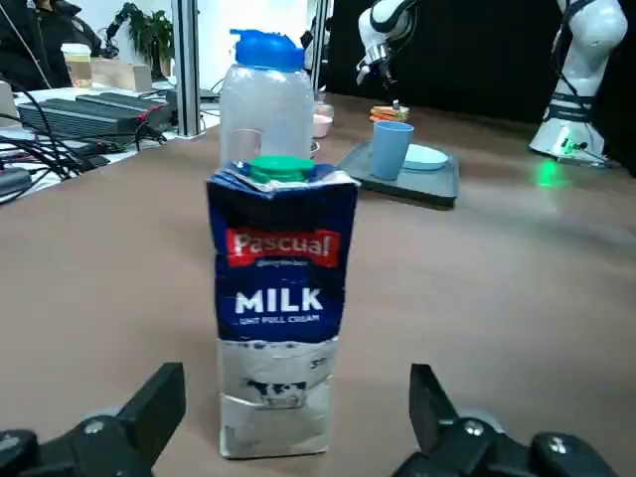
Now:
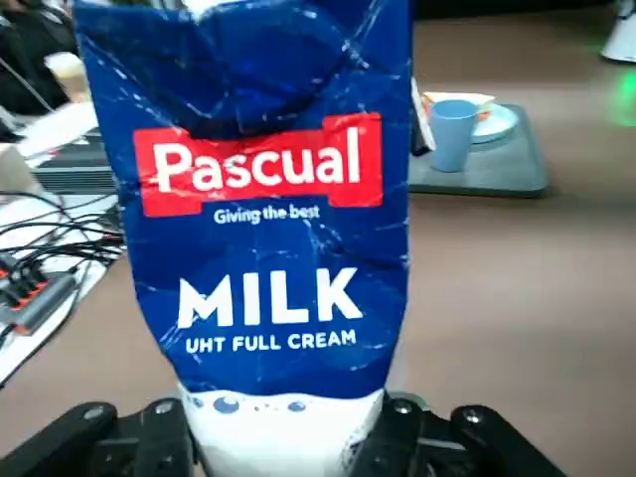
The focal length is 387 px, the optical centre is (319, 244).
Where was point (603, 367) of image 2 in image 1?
[464, 297]
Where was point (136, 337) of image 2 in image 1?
[74, 221]
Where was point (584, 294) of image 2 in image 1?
[465, 259]
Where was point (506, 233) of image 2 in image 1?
[417, 219]
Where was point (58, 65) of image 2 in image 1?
[68, 50]
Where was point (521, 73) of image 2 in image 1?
[464, 143]
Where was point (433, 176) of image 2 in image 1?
[372, 179]
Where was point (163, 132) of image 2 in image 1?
moved
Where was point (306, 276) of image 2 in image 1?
moved
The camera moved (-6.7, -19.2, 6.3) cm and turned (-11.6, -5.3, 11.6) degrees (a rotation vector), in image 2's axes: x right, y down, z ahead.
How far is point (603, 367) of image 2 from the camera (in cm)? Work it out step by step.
Same point in image 1: (464, 297)
Lens distortion: small
Without the rotation = (464, 297) rotated by (11.6, 5.3, -11.6) degrees = (506, 184)
Shift in y = 184 − 367 = -183 px
Pixels from centre = 184 − 244 = -60 px
Depth = (focal length × move down − pixels from centre × move ahead) / shift = (387 × (-19.2) − (-60) × 6.3) / (-183) = (-7430.4 − (-378)) / (-183) = -7052.4 / (-183) = 38.5 cm
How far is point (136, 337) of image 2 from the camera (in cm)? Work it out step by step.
Same point in image 1: (74, 221)
Lens distortion: small
Without the rotation = (74, 221) rotated by (11.6, 5.3, -11.6) degrees = (110, 190)
Shift in y = 190 − 337 = -147 px
Pixels from centre = 190 − 244 = -54 px
Depth = (focal length × move down − pixels from centre × move ahead) / shift = (387 × (-19.2) − (-54) × 6.3) / (-147) = (-7430.4 − (-340.2)) / (-147) = -7090.2 / (-147) = 48.2 cm
